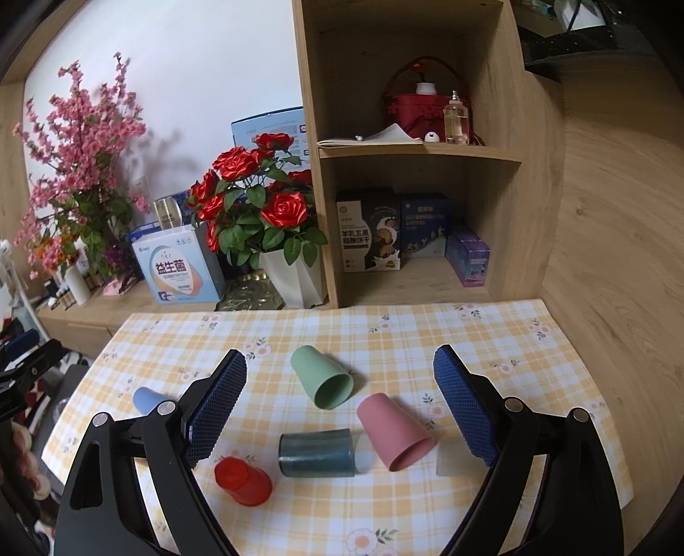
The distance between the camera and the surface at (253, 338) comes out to 55.1 centimetres.
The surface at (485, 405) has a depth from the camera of 6.9 centimetres.
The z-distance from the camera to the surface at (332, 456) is 26.4 centimetres.
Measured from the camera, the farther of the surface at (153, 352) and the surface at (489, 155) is the surface at (153, 352).
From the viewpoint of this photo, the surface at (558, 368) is 36.4 centimetres away.
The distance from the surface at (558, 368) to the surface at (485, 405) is 50.2 centimetres.
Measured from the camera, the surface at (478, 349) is 45.2 centimetres away.
